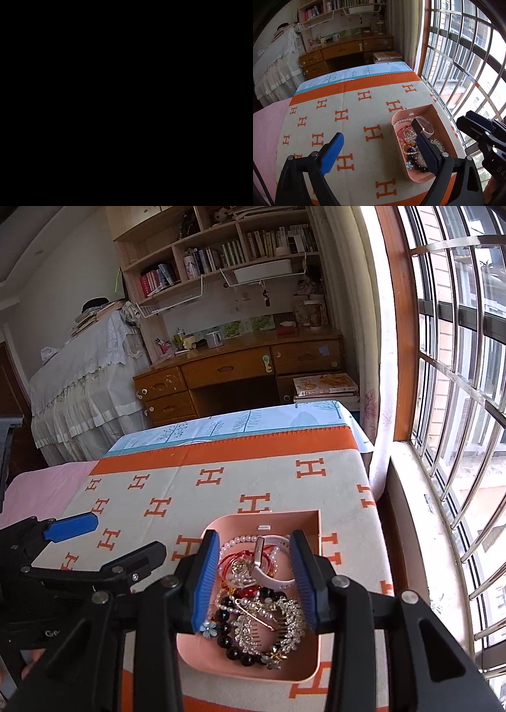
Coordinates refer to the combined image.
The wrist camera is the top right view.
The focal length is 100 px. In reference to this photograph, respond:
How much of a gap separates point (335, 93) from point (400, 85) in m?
0.27

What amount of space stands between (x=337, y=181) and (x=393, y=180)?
13.3cm

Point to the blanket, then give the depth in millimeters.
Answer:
(351, 111), 304 millimeters

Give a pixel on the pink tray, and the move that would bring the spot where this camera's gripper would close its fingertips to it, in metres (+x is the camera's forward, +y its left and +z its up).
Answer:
(434, 110), offset (0.108, -0.152, 0.028)

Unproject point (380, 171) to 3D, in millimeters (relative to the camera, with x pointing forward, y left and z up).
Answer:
(190, -4, -146)

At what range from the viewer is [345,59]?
114.0cm

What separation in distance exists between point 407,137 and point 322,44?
1441mm

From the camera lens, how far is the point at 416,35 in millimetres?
507

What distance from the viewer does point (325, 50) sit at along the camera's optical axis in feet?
2.80

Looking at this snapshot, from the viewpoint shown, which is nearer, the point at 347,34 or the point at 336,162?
the point at 336,162

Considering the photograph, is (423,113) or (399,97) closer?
(423,113)

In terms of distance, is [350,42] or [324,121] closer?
[324,121]

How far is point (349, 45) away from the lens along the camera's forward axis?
880mm

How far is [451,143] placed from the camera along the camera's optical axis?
0.17 metres

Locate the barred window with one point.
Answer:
[466,63]

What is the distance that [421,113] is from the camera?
0.866 feet

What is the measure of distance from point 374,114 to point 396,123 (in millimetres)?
71

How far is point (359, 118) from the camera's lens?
0.29 metres

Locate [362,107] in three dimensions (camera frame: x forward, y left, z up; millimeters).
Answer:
(313, 53, 2)

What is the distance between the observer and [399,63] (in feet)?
1.67
